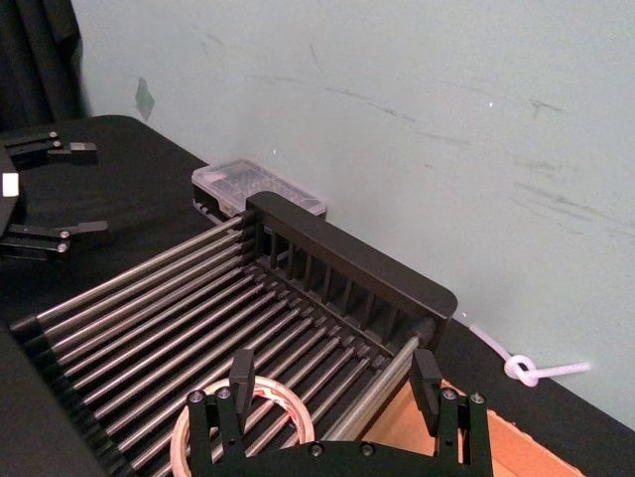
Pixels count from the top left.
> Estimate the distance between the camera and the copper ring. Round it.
Approx. 29 cm.
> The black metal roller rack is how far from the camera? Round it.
Approx. 37 cm.
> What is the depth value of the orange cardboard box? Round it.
Approx. 27 cm.
